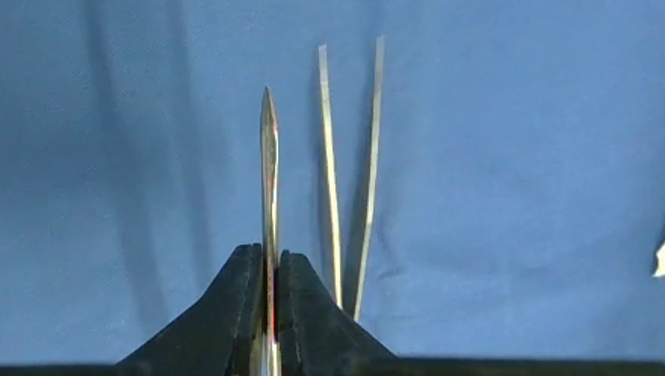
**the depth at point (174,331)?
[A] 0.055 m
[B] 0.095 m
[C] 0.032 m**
B

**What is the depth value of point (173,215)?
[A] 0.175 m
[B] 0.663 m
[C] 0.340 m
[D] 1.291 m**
A

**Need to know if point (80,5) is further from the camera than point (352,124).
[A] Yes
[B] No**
B

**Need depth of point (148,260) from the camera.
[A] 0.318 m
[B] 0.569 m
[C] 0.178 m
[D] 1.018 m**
C

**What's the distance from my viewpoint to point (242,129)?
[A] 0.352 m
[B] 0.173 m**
B

